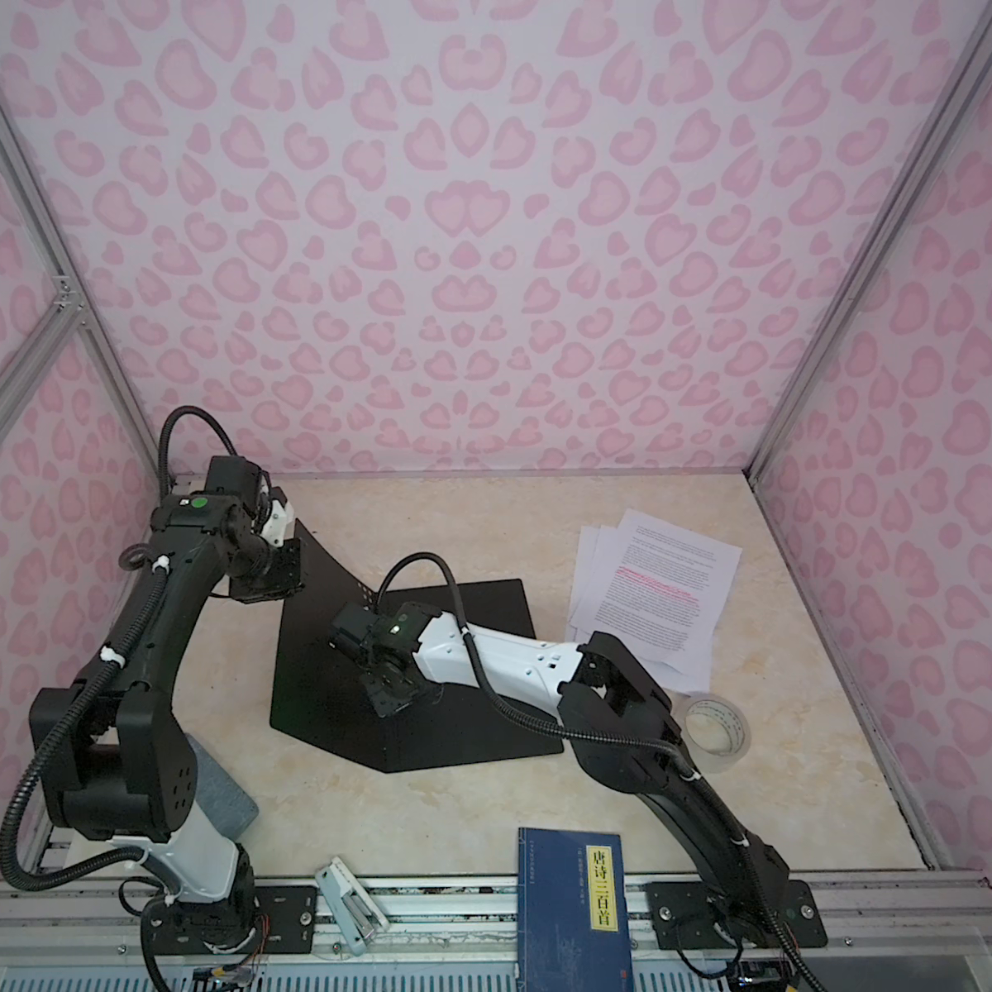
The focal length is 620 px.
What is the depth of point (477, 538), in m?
1.139
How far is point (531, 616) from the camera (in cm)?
102.8
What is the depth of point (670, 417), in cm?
116.5
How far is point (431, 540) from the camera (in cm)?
112.4
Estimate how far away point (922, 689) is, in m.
0.881
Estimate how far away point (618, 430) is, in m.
1.194
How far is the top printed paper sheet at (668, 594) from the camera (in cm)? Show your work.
Edge pixels: (610, 579), (726, 608)
True span ≈ 19.2 cm
Span in pixels = √((726 - 610)² + (608 - 579)²) = 120 px
Distance = focal length · true span / span in pixels = 620 · 19.2 / 120 = 99.2 cm
